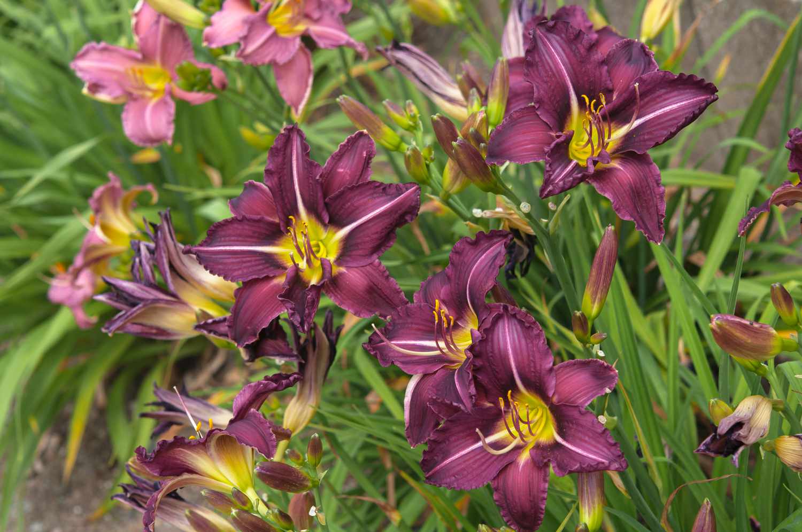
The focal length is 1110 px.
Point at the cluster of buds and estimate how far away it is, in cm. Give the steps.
Pixel: (596, 289)
Endpoints: (582, 342), (612, 228)
Size in pixels = √((612 − 582)² + (342 − 228)²) = 118 px
Actual size ≈ 6.5 cm
Distance = focal length × actual size ÷ size in pixels = 1110 × 6.5 ÷ 118 = 61.1 cm
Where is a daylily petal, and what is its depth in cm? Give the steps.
Pixel: (658, 108)
Endpoints: (612, 133), (712, 83)
Size in pixels = √((712 − 612)² + (133 − 83)²) = 112 px
Actual size ≈ 6.2 cm
Distance = focal length × actual size ÷ size in pixels = 1110 × 6.2 ÷ 112 = 61.4 cm
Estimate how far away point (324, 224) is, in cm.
66.7
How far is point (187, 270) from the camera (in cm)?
74.2
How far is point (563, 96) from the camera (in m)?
0.63
